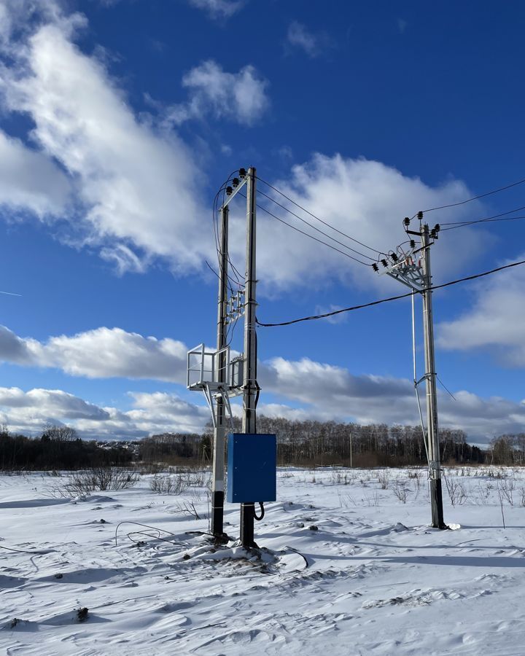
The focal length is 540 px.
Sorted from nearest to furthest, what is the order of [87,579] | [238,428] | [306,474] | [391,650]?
[391,650], [87,579], [238,428], [306,474]

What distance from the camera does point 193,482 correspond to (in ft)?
90.3

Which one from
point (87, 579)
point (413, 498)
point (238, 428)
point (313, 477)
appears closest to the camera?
point (87, 579)

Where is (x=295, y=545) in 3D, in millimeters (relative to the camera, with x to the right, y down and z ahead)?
(632, 4148, 10352)

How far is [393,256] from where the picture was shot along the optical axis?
13.9 m

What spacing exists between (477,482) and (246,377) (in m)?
20.6

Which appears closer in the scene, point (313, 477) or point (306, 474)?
point (313, 477)

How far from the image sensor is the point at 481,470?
4119 centimetres

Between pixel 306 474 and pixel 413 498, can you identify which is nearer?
pixel 413 498

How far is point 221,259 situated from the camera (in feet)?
42.2

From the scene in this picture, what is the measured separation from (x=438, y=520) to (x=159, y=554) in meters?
6.34

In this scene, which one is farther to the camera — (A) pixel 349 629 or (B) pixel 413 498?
(B) pixel 413 498

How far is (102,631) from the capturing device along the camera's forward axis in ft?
19.2

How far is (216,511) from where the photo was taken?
11500 millimetres

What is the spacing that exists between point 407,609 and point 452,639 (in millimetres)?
1063

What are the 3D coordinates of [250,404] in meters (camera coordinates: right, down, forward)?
(-0.24, 1.52, 10.72)

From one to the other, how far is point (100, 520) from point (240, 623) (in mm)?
9577

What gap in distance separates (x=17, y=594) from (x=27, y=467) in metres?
61.2

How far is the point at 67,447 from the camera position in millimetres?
72000

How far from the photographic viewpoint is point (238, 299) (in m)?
12.0

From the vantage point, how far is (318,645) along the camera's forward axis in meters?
5.24

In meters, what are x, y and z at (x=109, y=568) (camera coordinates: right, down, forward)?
(-2.51, 3.94, 8.88)

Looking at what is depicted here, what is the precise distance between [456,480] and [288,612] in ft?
78.1
